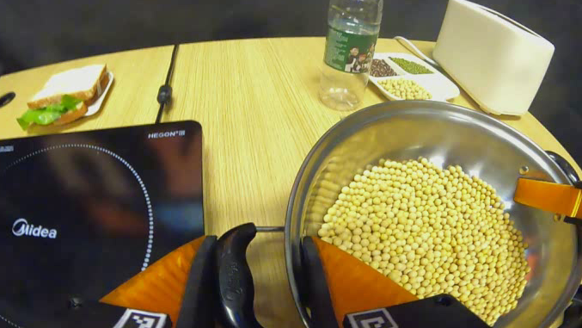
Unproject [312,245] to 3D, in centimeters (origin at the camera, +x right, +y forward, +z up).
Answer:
(1.2, 13.7, -4.8)

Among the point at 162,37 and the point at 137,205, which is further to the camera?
the point at 162,37

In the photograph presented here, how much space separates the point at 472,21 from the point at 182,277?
1.649 ft

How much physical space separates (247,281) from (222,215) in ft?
0.380

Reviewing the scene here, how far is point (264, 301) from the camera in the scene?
173 mm

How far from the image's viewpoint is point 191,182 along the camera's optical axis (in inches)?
7.61

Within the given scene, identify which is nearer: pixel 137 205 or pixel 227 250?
pixel 227 250

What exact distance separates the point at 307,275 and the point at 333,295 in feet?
0.083

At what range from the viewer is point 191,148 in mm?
218

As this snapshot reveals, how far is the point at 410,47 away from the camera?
1.643 ft

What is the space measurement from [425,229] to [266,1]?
1.774 ft

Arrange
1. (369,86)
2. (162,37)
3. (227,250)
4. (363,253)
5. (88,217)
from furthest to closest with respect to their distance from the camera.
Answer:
1. (162,37)
2. (369,86)
3. (363,253)
4. (88,217)
5. (227,250)

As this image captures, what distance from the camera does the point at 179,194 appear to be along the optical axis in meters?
0.184

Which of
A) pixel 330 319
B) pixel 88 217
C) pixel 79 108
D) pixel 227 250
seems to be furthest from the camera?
pixel 79 108

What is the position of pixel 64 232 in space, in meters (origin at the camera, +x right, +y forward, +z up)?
(-0.153, 0.141, -0.064)

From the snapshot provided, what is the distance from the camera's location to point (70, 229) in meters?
0.144

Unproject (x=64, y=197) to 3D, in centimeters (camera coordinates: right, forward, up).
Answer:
(-17.1, 15.9, -3.8)

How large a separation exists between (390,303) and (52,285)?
0.619 ft

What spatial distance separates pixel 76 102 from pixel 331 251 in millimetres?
363

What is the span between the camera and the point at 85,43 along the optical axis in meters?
0.448

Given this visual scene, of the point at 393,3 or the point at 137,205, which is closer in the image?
the point at 137,205

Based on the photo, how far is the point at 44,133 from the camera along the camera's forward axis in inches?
10.32

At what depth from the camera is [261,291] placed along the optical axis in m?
0.179
